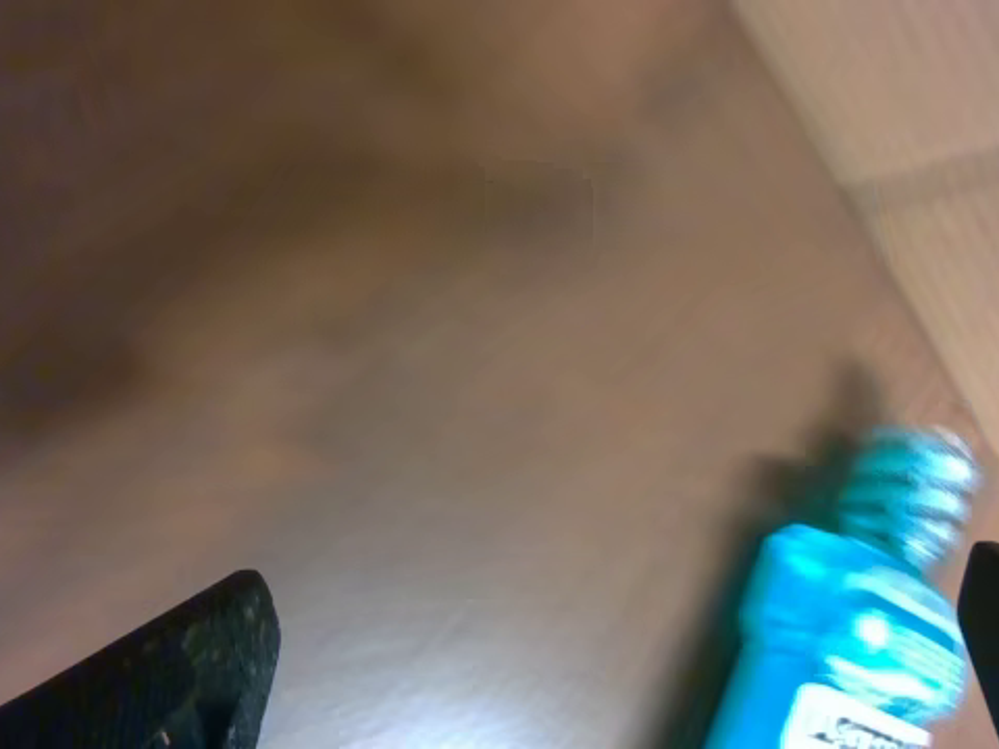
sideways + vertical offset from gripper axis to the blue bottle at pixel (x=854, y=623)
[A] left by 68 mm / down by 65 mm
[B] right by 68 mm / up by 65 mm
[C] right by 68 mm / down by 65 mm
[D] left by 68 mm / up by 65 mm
C
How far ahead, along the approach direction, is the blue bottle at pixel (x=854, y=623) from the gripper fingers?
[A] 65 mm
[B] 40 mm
A
